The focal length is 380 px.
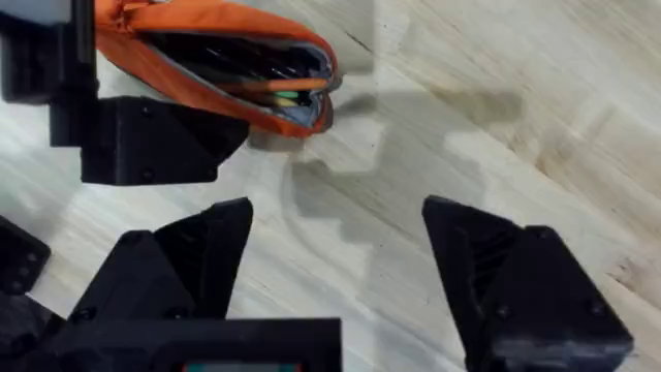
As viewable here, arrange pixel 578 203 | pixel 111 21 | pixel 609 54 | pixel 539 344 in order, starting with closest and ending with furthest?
pixel 539 344, pixel 111 21, pixel 609 54, pixel 578 203

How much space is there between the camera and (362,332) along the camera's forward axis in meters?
0.428

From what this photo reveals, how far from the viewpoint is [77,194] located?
417 millimetres

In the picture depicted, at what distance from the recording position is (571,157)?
0.378 meters

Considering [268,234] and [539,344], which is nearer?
[539,344]

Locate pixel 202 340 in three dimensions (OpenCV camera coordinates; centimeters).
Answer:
(-3.2, 3.8, 9.1)

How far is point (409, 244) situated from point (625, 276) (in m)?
0.229

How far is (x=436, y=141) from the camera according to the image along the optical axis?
38.3 centimetres

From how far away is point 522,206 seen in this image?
391mm

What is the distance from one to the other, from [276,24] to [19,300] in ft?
1.468

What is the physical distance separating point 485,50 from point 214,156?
28.4cm

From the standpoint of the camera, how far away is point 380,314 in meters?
0.423

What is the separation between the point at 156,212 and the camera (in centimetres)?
41.6

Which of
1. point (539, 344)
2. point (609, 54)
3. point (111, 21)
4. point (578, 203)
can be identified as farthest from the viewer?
point (578, 203)

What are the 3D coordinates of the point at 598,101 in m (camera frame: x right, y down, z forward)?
(0.257, -0.077, 0.367)

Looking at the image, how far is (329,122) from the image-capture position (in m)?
0.384

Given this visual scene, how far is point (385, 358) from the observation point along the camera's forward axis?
432mm

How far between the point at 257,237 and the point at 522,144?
11.49 inches

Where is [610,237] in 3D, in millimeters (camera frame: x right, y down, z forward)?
(287, 59, 391)

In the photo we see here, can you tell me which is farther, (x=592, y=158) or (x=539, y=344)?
(x=592, y=158)

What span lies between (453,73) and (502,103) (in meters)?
0.057

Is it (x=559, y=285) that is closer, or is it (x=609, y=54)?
(x=559, y=285)

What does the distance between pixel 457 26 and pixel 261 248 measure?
0.303 metres
